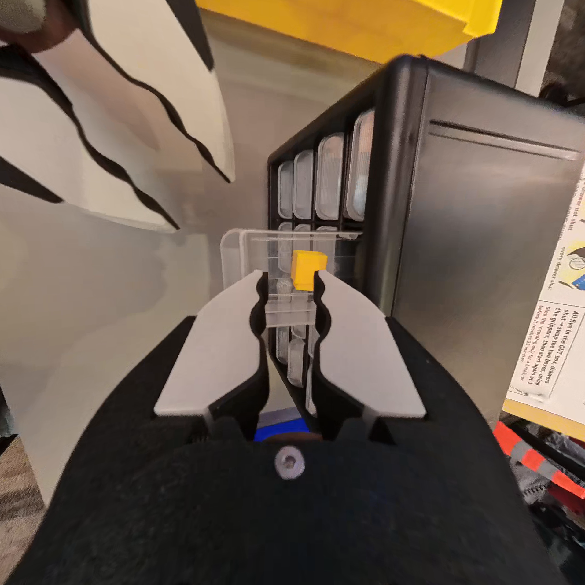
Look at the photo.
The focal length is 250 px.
The camera is separated from the printed sheet at x=545, y=332 by 28 centimeters.
The range from the camera to the point at x=141, y=383 is 7 centimeters.
From the viewpoint of this photo, the point at x=353, y=284 is 17 centimeters away.
